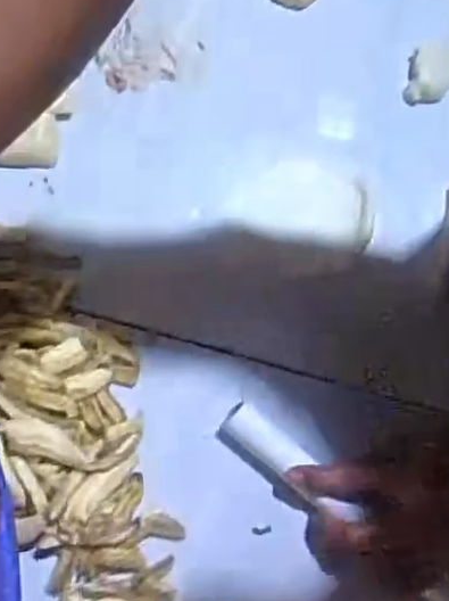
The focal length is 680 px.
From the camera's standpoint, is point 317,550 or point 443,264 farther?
point 443,264

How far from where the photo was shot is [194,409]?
0.534 metres

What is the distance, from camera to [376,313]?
570 millimetres

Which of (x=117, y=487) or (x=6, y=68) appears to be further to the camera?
(x=117, y=487)

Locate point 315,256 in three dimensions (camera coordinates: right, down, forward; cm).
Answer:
(7.6, -3.7, 57.8)

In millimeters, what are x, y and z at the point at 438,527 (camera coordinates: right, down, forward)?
(151, 159, 511)

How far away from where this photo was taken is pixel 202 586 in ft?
1.646

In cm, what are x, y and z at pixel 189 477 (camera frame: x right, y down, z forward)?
(-2.7, 13.0, 51.8)

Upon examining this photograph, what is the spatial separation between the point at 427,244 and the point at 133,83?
11.40 inches

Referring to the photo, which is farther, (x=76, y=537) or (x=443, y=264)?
(x=443, y=264)

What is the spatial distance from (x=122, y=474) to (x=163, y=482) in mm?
32

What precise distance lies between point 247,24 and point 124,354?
1.019 ft

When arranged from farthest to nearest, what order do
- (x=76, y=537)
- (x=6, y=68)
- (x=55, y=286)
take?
(x=55, y=286), (x=76, y=537), (x=6, y=68)

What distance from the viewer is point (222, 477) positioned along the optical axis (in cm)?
52.3

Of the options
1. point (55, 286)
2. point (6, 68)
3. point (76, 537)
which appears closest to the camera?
point (6, 68)

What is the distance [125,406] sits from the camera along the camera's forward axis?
1.700 feet

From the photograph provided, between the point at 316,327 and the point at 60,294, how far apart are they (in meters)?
0.208

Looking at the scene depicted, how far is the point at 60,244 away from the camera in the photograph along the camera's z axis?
54.4 cm

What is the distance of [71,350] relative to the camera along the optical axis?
1.689 ft

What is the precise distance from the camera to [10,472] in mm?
464

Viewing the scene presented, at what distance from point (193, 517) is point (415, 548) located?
158 mm

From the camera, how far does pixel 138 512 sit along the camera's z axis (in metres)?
0.504

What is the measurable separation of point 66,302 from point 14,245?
0.062 metres
